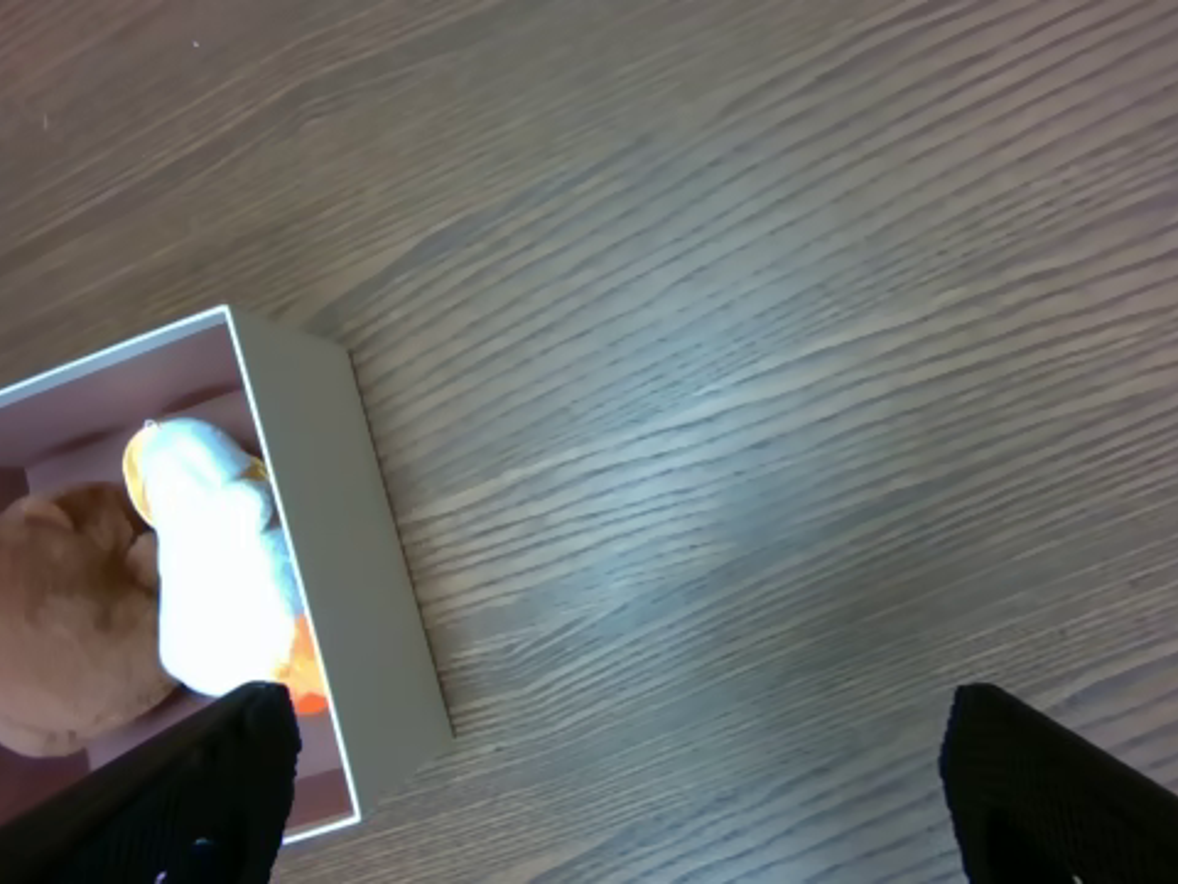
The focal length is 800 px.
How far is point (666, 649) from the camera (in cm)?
34.9
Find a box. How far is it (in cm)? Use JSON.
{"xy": [158, 384], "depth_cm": 34.8}
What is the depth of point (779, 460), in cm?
34.6
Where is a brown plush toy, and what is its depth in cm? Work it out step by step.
Location: (42, 575)
Opposite edges: (25, 497), (77, 747)
Apparent span = sqrt((77 - 25)**2 + (747 - 497)**2) = 255 px
Physical span ~ 10.8 cm
Depth = focal length * physical span / apparent span = 800 * 10.8 / 255 = 33.9 cm
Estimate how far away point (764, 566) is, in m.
0.344
